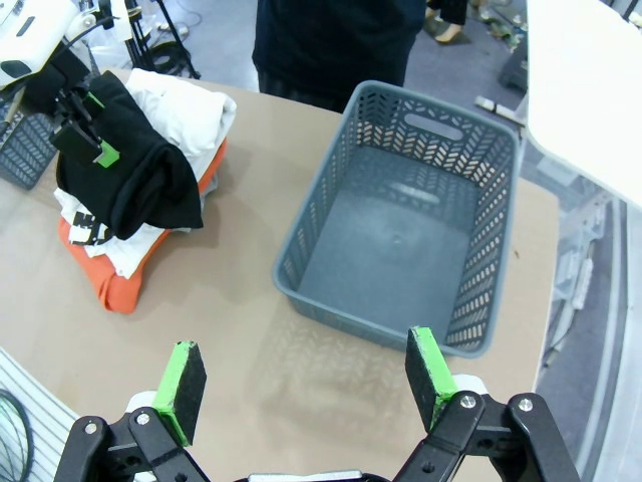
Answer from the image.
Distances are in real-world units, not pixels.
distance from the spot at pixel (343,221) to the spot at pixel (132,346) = 336 millimeters
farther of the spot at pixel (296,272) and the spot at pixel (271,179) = the spot at pixel (271,179)
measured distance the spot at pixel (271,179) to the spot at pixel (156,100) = 204 millimeters
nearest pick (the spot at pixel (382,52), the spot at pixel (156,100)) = the spot at pixel (156,100)
